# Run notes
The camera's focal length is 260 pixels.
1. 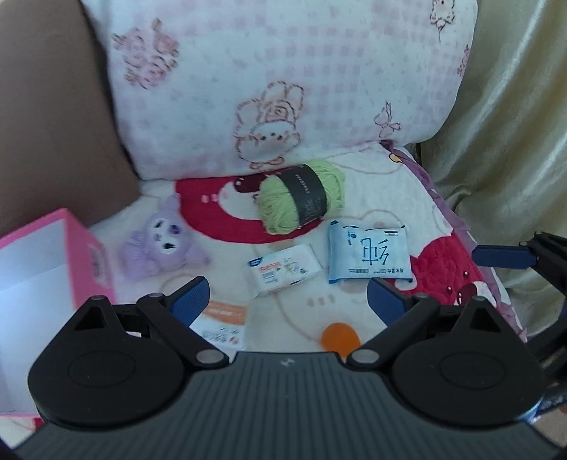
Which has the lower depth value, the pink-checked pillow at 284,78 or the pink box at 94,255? pink box
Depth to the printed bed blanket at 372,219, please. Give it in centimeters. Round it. 39
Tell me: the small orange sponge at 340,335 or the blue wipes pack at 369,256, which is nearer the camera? small orange sponge
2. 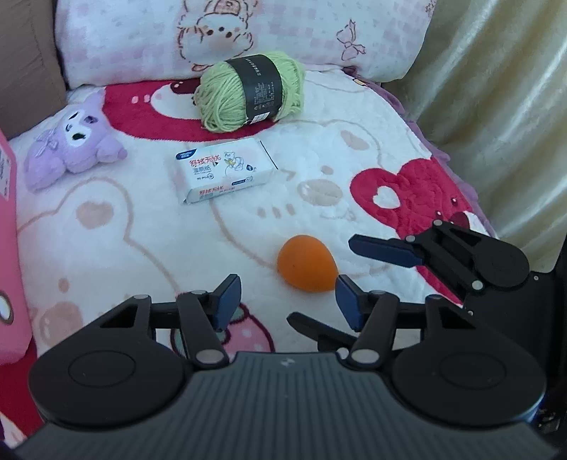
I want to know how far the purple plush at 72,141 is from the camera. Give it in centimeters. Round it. 17
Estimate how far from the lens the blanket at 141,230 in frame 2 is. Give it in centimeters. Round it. 19
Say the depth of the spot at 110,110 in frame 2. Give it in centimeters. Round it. 23
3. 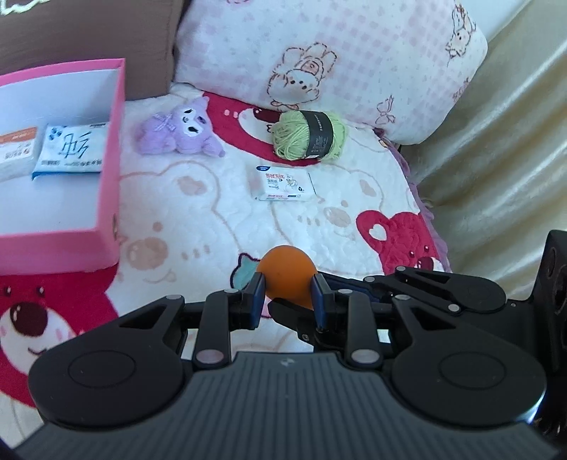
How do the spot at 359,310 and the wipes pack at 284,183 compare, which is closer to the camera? spot at 359,310
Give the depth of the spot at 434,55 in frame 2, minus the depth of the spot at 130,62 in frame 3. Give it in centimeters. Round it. 24
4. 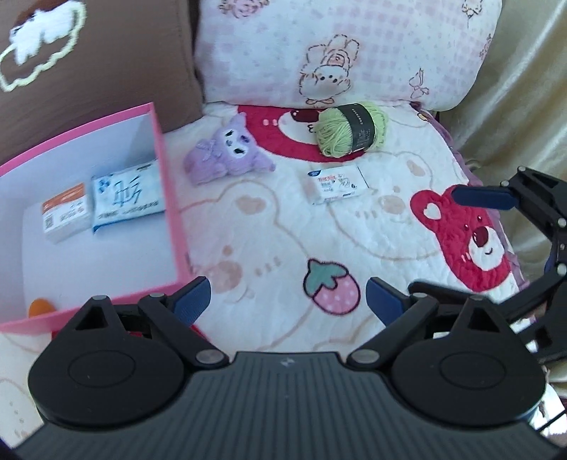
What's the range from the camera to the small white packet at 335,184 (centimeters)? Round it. 36
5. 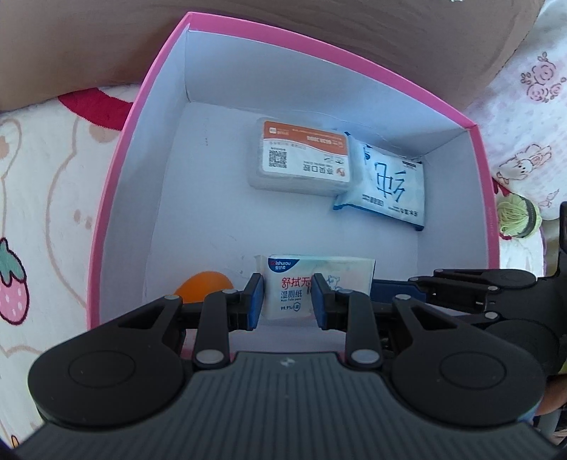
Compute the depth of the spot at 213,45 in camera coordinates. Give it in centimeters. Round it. 16
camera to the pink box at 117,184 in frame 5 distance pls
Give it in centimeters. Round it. 11
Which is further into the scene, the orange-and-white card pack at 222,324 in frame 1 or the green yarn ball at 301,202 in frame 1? green yarn ball
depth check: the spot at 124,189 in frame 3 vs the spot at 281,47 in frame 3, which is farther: spot at 281,47 in frame 3
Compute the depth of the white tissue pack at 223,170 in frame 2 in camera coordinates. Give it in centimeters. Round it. 21
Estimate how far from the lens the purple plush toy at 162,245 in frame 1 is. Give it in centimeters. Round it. 29
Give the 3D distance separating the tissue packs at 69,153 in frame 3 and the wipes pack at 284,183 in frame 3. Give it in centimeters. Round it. 28
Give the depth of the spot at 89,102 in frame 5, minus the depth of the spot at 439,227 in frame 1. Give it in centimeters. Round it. -20
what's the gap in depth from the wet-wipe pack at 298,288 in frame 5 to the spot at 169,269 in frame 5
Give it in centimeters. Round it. 4
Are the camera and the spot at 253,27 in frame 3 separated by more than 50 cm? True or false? false
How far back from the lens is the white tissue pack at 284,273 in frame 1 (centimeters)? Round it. 32
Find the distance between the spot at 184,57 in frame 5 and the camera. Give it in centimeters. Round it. 17
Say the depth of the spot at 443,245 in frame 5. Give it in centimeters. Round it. 25
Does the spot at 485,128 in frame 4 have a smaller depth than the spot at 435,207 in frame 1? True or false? false
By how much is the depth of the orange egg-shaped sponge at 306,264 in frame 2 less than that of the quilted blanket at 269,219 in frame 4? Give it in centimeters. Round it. 15
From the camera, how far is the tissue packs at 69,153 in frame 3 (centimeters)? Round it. 23
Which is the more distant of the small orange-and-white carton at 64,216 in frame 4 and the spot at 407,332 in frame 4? small orange-and-white carton at 64,216 in frame 4
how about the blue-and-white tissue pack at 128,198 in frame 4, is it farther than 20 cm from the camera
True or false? true
